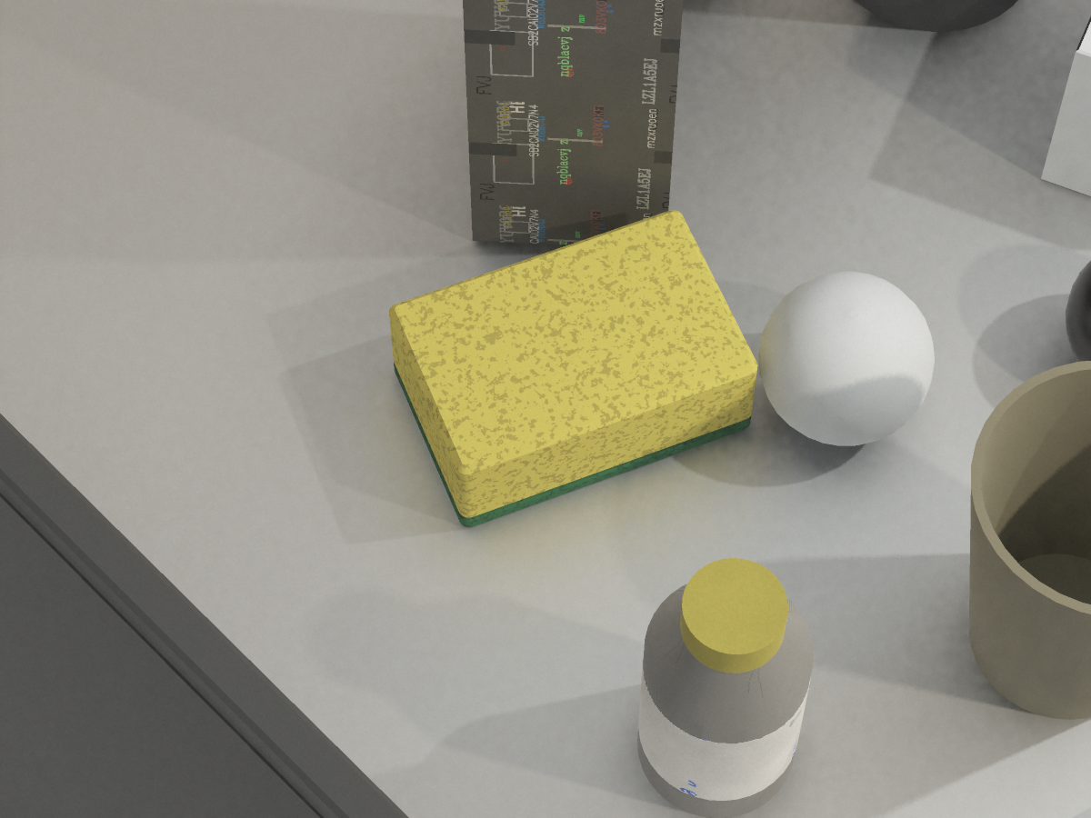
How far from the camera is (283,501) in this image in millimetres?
942

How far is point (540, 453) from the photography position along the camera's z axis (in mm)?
911

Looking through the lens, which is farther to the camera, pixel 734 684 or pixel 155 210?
pixel 155 210

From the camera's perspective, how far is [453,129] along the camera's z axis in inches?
39.87

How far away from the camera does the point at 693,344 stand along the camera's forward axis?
924mm

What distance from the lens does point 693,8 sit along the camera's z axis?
1.038m

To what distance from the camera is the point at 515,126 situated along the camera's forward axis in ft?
3.043

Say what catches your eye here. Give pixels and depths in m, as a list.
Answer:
- bottle (724, 690): 0.820 m
- sponge (572, 367): 0.920 m

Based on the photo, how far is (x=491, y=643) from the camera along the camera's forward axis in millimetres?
917

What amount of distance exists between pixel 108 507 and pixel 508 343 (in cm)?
14.2

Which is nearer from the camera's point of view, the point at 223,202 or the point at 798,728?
the point at 798,728

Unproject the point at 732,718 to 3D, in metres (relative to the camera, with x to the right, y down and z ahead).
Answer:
(0.054, 0.089, 0.825)

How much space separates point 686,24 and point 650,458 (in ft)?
0.591

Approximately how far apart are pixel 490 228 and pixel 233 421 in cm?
11.0

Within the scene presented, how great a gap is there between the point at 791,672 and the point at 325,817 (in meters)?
0.377

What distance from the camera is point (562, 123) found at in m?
0.924

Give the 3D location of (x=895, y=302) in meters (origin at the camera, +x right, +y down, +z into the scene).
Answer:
(0.112, -0.034, 0.918)

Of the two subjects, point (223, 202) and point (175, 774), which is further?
point (223, 202)
